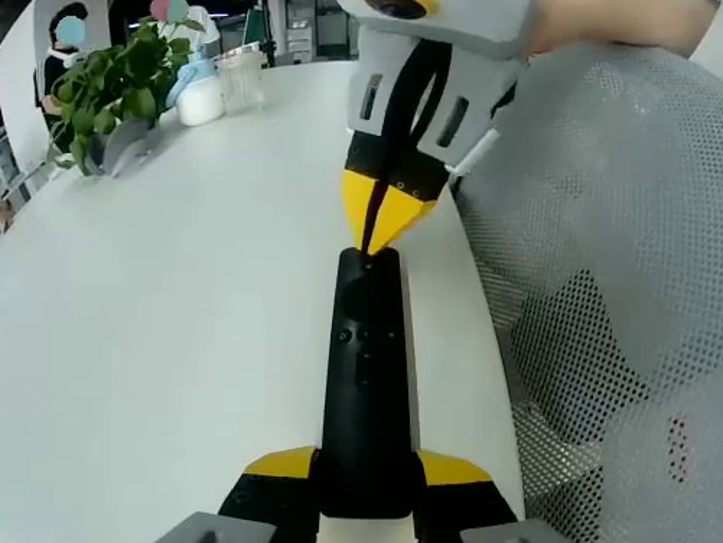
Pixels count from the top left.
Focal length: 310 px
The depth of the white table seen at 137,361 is 15 centimetres.
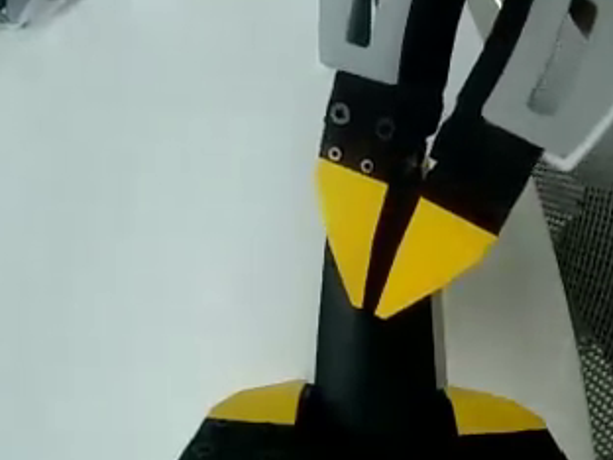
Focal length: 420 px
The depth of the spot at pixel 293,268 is 16 centimetres.
